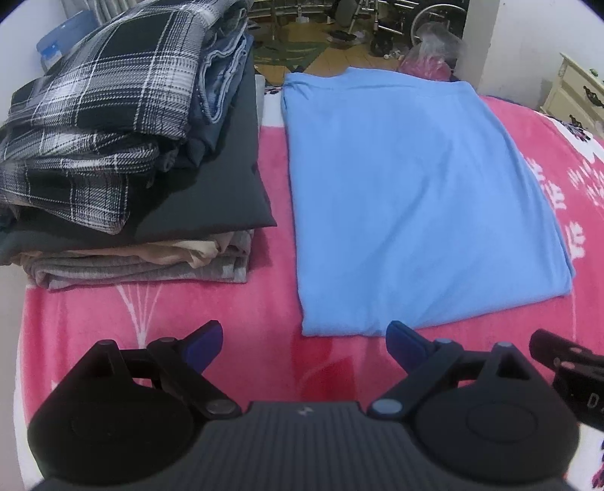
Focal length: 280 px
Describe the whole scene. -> A robot gripper with dark fingers is held over a surface covered with a pink and white patterned cloth. A stack of folded clothes sits on the left, and a smooth blue garment is laid out to the right of it. Part of a room with some clutter can be seen in the background.
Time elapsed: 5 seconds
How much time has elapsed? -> 5 seconds
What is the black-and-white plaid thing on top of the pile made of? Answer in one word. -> Fabric
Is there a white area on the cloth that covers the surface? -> Yes, the cloth has white areas.
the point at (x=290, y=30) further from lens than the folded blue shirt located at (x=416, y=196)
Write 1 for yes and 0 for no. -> 1
